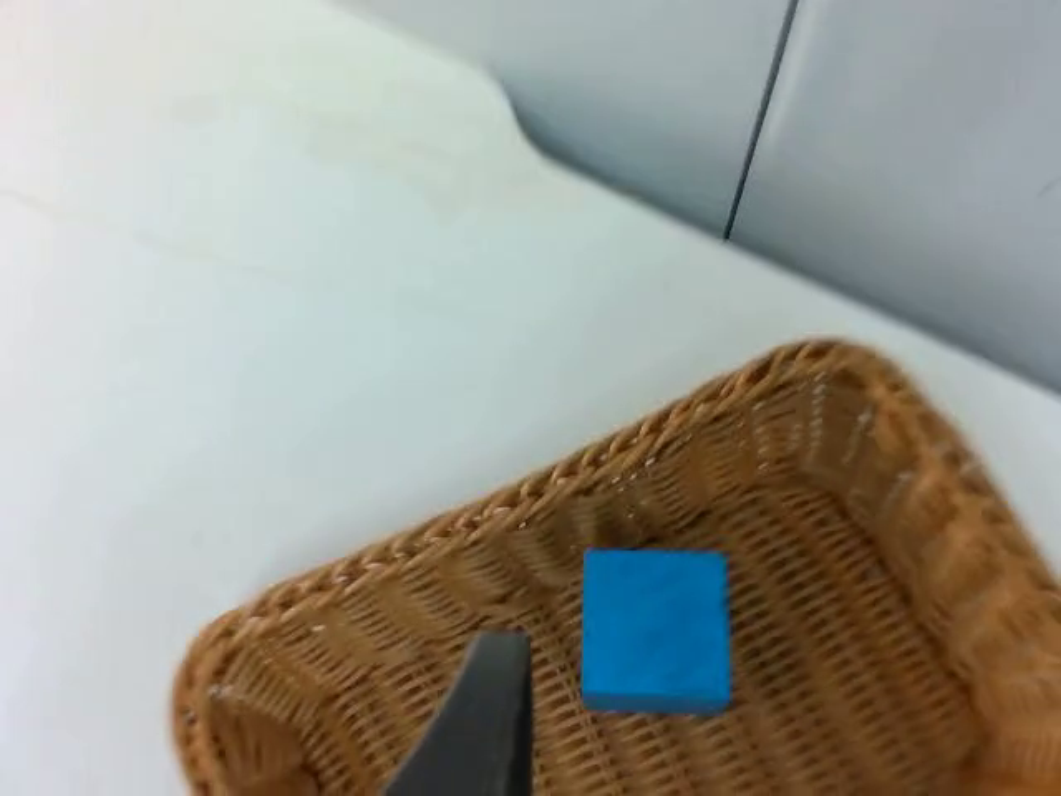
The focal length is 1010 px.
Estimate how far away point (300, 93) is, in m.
0.483
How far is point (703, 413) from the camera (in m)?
0.370
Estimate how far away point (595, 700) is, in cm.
34.8
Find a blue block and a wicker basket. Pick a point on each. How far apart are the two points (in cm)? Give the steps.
Blue block: at (654, 604), depth ≈ 34.1 cm
Wicker basket: at (897, 617), depth ≈ 38.6 cm
Offset across the image ≈ 9.9 cm
Depth offset = 38.6 − 34.1 = 4.5 cm
Straight-line distance = √(offset across the image² + depth offset²) = √(9.9² + 4.5²) = 10.9 cm
